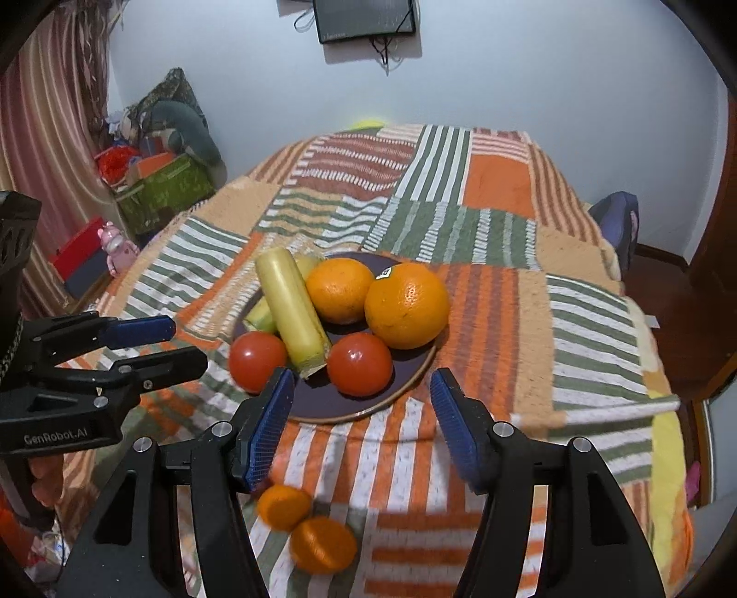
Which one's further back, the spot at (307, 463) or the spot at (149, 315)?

the spot at (149, 315)

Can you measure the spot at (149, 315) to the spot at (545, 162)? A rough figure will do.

about 74 centimeters

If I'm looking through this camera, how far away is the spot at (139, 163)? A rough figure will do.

about 94 centimeters

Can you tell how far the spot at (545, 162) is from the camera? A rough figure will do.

about 43 centimeters

